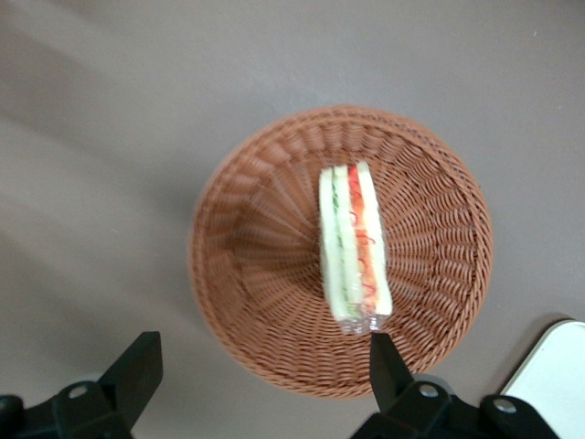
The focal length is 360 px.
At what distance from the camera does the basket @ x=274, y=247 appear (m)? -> The distance between the camera and the basket @ x=274, y=247 comes out to 0.387 metres.
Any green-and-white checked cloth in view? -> No.
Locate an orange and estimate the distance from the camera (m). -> I can't answer that: there isn't an orange in the photo.
